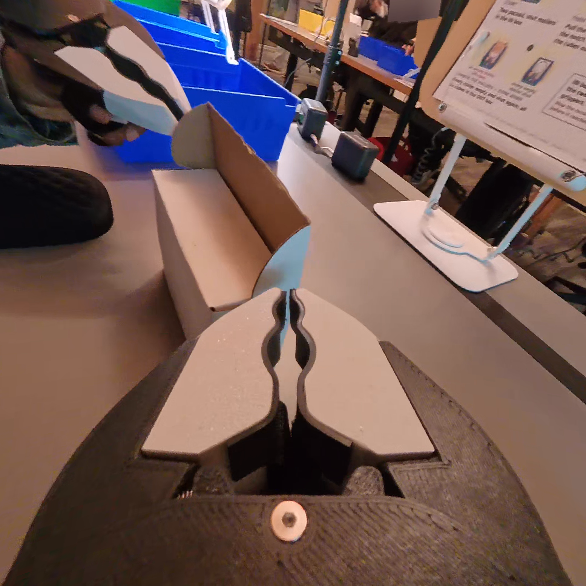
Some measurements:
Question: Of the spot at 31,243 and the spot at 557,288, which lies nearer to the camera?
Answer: The spot at 31,243

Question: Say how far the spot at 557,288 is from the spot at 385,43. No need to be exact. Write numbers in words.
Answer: Two hundred seven centimetres

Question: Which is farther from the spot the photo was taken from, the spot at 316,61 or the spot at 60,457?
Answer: The spot at 316,61

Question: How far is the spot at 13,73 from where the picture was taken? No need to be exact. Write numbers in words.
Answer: Twenty-five centimetres

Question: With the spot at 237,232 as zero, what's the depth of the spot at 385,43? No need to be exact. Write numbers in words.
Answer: Two hundred six centimetres

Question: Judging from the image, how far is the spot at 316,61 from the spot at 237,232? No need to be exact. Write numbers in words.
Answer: Two hundred seventy-eight centimetres

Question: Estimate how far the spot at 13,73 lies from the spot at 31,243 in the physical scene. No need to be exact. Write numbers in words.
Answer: Thirteen centimetres

